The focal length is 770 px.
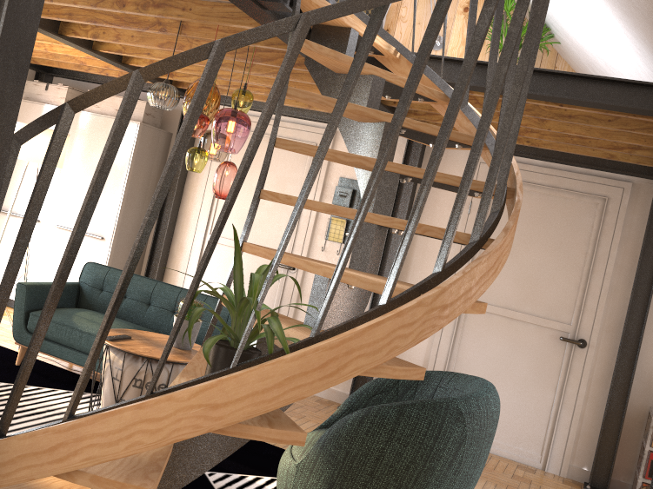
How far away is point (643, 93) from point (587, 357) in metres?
2.75

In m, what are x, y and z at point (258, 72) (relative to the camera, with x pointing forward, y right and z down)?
(5.24, -0.47, -1.19)

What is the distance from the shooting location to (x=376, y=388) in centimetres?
390

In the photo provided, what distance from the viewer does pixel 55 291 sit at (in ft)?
7.36

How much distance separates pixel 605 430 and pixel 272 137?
13.1 ft

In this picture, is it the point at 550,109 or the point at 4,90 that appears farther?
the point at 550,109

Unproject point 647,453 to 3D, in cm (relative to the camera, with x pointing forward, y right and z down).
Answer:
(554, 221, 144)

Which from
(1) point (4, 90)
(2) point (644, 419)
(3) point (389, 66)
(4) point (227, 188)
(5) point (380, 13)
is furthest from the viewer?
(2) point (644, 419)

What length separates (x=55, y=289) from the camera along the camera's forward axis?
2241 mm

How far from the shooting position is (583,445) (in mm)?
6045

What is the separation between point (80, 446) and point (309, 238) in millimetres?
4766

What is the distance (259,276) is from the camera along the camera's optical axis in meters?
2.26

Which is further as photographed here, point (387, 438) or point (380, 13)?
point (387, 438)

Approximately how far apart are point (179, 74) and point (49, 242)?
2118 millimetres

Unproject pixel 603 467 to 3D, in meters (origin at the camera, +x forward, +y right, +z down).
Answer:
(5.91, 2.04, 1.65)

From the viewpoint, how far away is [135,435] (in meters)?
2.13

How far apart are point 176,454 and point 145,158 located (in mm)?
4838

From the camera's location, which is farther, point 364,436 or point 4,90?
point 364,436

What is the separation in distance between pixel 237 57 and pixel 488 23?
2.66m

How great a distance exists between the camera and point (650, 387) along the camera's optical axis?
591cm

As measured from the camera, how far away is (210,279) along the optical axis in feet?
23.5

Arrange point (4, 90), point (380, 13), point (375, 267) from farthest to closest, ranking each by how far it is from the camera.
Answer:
point (375, 267) > point (380, 13) > point (4, 90)

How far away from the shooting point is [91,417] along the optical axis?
7.01 feet
